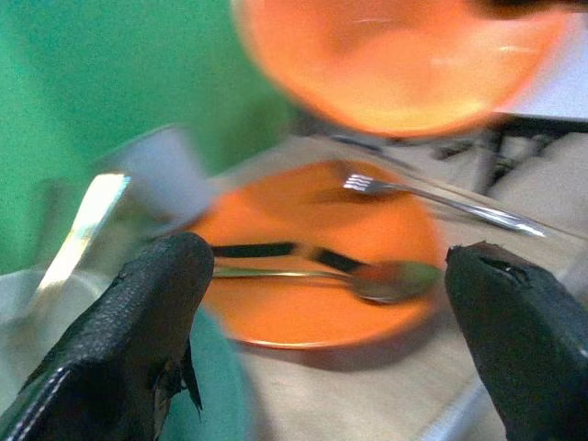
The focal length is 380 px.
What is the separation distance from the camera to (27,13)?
28.5 cm

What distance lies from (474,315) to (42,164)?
365mm

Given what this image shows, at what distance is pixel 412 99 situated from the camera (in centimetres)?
25.1

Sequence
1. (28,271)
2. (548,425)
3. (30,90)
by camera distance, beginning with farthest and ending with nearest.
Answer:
(30,90), (28,271), (548,425)

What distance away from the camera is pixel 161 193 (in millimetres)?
310

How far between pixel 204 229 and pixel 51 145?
0.15m

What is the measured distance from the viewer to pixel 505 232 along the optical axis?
11.68 inches

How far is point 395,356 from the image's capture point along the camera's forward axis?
22.6 cm

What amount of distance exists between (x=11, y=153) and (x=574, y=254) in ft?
1.49

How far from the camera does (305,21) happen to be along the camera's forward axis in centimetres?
25.8

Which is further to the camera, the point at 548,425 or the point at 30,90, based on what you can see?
the point at 30,90

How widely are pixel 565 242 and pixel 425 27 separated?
19.3 cm

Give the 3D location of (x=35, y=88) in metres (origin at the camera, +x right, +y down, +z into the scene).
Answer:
(-0.216, -0.109, 0.304)

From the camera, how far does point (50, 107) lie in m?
0.32

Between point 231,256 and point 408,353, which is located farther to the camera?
point 231,256

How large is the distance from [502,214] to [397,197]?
8.8 centimetres

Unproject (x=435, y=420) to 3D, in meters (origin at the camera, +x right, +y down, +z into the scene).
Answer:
(0.073, 0.106, 0.196)

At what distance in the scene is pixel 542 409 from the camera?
0.06m

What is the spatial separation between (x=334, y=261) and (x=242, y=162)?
0.725 ft

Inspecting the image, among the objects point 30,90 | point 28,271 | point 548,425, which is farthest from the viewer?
point 30,90

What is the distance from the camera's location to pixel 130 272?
2.86 inches

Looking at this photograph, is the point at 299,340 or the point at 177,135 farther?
the point at 177,135

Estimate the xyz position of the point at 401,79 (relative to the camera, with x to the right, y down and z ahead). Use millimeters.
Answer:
(73, -99, 260)
